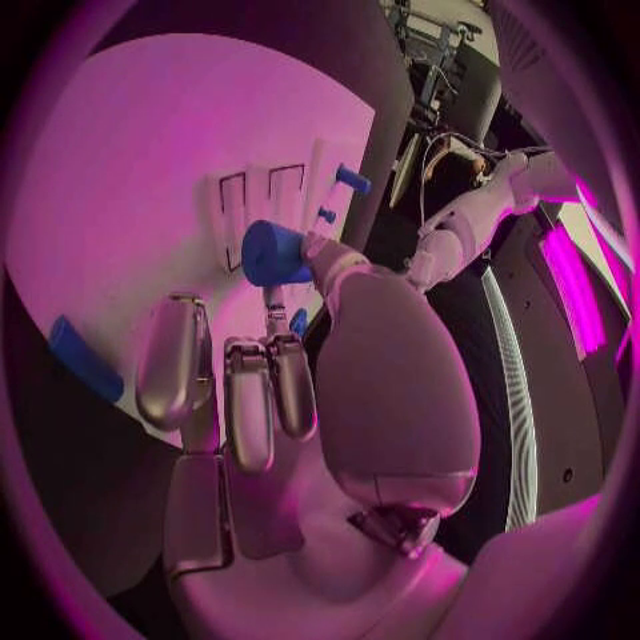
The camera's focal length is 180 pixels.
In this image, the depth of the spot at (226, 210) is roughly 3.6 inches.
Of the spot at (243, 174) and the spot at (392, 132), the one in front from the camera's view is the spot at (243, 174).
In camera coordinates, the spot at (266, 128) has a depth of 3.7 inches.
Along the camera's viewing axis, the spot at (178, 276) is 3.7 inches out.
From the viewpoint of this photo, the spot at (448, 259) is 11.0 inches away.
